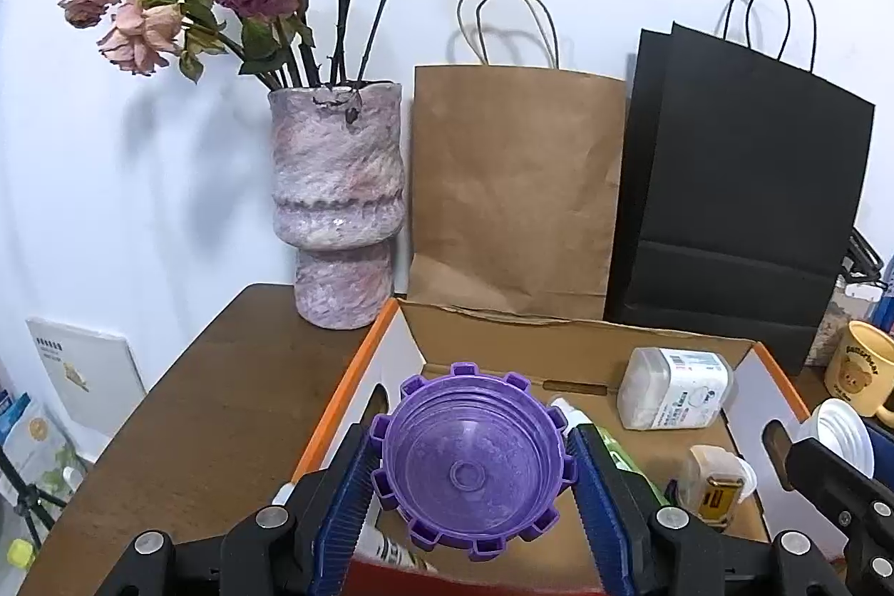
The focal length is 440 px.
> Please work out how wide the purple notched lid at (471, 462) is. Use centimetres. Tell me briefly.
I'd estimate 4.7 centimetres.
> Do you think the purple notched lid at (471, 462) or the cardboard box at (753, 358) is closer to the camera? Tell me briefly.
The purple notched lid is the nearer one.
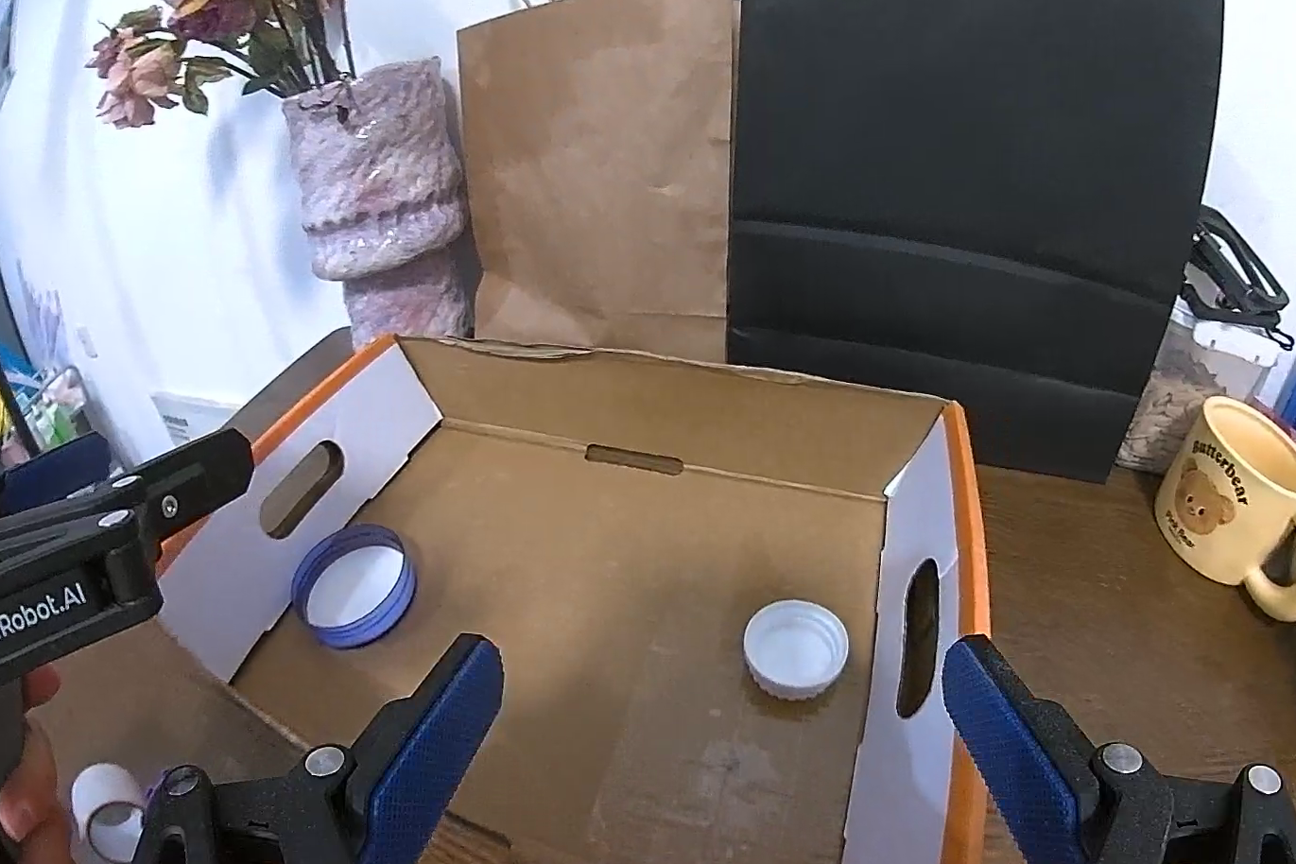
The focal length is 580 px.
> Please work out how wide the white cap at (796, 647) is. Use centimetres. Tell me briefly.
I'd estimate 4.1 centimetres.
